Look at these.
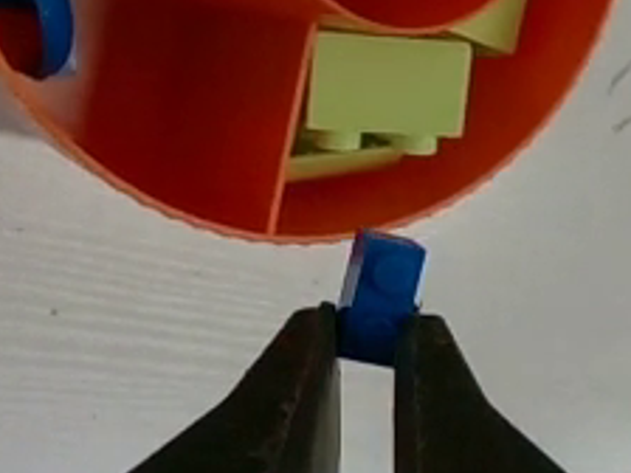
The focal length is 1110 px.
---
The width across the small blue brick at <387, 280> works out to 0.4 inches.
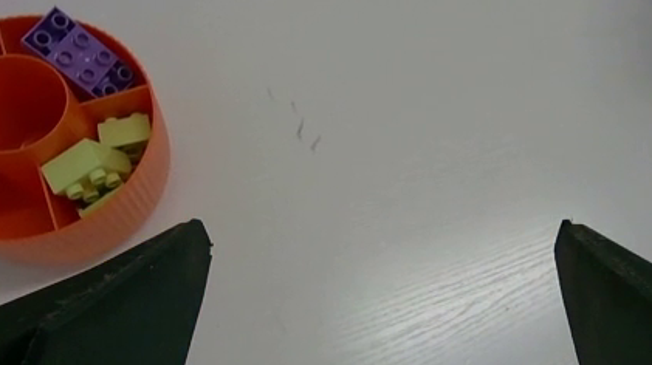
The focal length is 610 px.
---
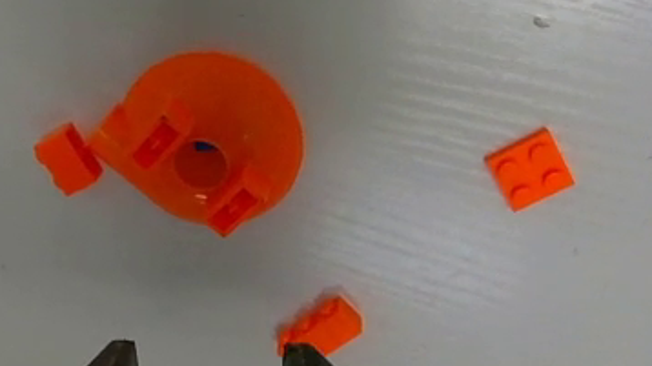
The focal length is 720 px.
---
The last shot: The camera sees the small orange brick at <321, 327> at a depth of 7.9 inches.
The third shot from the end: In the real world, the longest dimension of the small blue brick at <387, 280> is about 0.6 inches.
